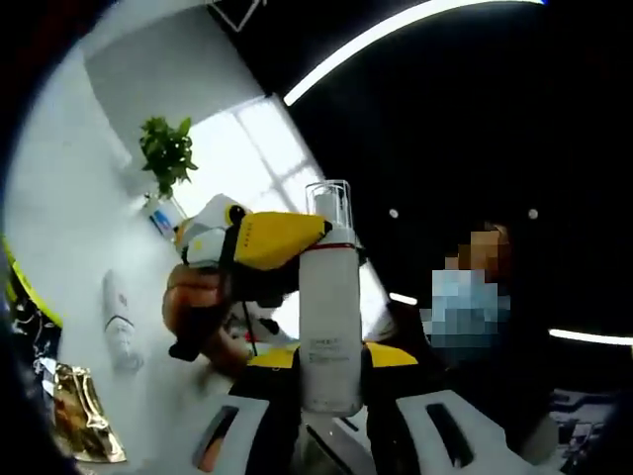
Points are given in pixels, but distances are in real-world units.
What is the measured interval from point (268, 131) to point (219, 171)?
2.834 feet

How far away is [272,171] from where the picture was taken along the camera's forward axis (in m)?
2.490

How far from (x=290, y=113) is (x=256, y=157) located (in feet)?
2.913

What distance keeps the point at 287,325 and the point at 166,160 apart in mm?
2560

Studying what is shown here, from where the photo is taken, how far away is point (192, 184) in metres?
1.917

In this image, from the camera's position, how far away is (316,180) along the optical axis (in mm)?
2896

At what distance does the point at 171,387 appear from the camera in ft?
0.461

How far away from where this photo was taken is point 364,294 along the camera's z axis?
298.5cm

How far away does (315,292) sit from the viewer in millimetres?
99

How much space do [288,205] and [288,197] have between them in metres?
0.105

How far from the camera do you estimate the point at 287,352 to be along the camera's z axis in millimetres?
93

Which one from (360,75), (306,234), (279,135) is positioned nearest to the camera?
(306,234)

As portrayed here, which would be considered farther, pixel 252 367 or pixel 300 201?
pixel 300 201

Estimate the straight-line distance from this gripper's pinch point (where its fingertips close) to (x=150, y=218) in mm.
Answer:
977

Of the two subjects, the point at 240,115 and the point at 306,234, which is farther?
the point at 240,115

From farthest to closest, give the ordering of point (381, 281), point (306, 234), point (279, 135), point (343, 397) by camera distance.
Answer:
point (381, 281) → point (279, 135) → point (306, 234) → point (343, 397)

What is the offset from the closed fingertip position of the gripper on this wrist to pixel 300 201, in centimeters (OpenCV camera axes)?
(-36.4, -70.5, 264.9)

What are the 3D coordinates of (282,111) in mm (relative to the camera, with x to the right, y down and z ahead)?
(-631, -1944, 2437)

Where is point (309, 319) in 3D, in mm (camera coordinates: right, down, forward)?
(-9, 33, 95)

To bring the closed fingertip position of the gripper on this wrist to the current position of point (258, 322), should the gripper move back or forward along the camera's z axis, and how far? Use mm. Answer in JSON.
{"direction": "forward", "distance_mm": 1954}

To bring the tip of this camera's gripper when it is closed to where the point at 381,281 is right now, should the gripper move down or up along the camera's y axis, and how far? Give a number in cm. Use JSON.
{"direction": "down", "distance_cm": 44.5}

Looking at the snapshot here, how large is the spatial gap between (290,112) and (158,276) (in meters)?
2.938

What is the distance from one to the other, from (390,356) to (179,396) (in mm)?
221

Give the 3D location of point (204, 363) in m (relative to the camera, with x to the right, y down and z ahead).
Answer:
(-0.207, 0.191, 0.270)

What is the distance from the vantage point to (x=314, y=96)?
2124mm

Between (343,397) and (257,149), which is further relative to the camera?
(257,149)

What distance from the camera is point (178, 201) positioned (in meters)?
1.846
